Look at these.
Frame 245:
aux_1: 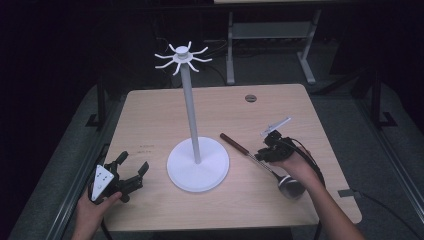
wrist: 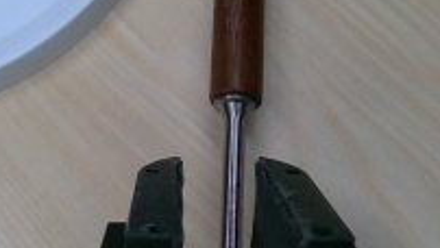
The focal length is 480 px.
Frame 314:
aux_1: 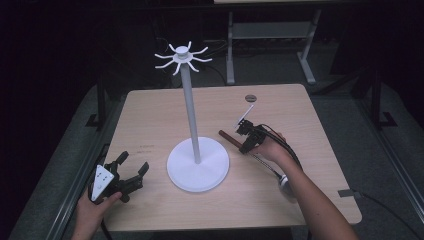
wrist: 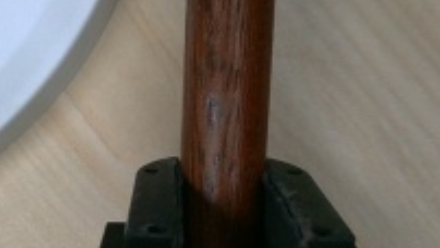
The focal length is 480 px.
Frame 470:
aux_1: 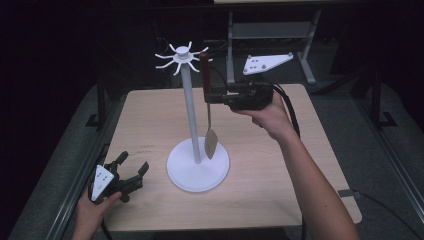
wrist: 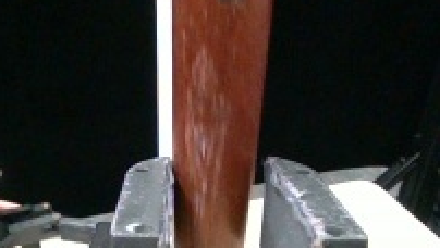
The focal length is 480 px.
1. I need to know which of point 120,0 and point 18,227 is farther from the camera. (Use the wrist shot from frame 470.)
Point 120,0
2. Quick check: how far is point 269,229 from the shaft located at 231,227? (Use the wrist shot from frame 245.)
Roughly 4.5cm
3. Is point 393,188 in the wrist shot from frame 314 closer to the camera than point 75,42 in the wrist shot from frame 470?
Yes
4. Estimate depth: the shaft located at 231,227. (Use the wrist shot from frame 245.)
Roughly 13.3cm
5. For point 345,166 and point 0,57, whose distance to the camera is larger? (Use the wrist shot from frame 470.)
Point 345,166
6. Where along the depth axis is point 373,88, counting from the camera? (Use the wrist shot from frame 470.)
Roughly 135.7cm
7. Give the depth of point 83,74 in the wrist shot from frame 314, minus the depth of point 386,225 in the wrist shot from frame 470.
-46.9cm
